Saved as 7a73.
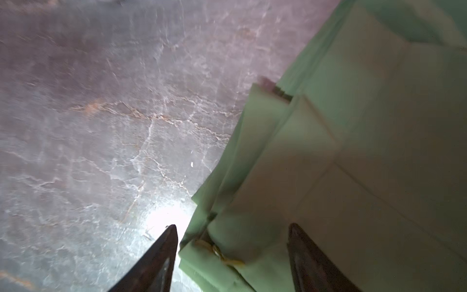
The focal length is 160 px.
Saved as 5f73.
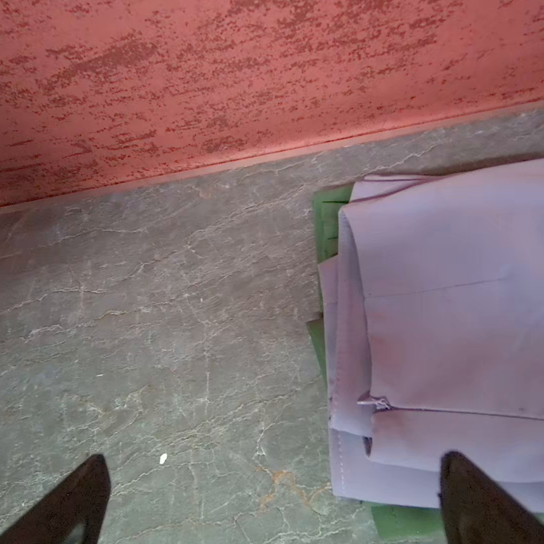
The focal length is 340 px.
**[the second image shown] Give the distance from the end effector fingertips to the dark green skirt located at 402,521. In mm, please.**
171 mm

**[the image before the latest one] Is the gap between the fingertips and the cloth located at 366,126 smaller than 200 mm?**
Yep

